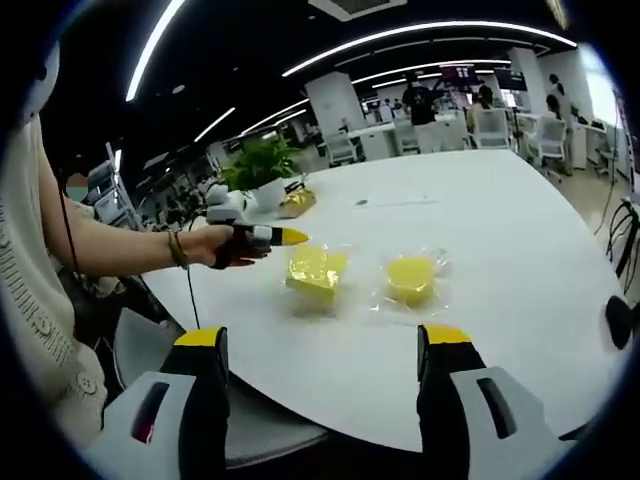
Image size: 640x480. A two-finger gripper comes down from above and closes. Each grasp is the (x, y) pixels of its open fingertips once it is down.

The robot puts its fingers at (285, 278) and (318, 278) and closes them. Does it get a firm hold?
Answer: No

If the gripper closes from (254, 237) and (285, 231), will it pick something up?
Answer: Yes

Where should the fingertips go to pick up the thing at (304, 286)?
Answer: [[259, 235], [280, 233]]

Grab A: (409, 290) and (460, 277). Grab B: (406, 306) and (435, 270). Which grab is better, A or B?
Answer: B

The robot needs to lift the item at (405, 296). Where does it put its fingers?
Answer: [[385, 287], [438, 280]]

